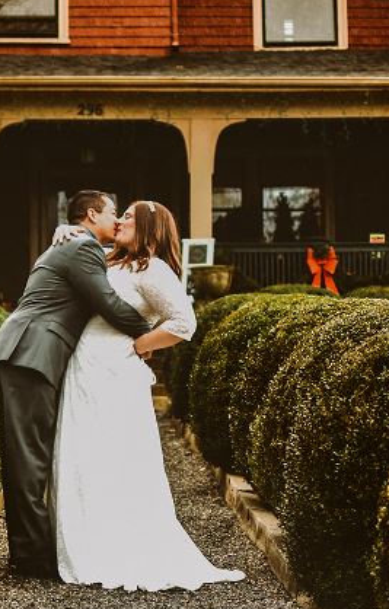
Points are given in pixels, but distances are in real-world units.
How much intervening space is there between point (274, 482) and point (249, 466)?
1051 mm

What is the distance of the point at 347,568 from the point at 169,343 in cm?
246

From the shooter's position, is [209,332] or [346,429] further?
[209,332]

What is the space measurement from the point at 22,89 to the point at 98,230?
10.6 metres

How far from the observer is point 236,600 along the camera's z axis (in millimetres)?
6715

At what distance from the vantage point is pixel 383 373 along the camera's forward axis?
5.21 meters

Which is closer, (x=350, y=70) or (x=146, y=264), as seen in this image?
(x=146, y=264)

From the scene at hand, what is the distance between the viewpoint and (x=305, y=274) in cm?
1903

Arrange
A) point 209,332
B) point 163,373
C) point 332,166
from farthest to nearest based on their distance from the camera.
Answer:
point 332,166, point 163,373, point 209,332

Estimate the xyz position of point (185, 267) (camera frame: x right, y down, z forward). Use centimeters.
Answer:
(-12, -48, 1766)

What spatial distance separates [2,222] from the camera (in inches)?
847

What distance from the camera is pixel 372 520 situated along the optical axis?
16.9 feet

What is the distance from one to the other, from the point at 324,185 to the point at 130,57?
4012mm

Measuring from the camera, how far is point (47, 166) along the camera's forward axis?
2142 cm

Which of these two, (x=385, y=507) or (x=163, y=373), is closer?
(x=385, y=507)

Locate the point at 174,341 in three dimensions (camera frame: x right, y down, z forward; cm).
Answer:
(-12, 21, 760)

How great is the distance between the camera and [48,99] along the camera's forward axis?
18269 mm

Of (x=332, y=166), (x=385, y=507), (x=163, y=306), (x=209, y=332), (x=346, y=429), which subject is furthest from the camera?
(x=332, y=166)

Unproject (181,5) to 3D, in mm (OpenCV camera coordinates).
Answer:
(-202, -4453, 20328)

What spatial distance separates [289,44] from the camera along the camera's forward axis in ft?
67.3

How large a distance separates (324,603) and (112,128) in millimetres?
16047

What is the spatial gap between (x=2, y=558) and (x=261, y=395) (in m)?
1.93

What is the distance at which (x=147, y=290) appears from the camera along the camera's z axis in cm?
771
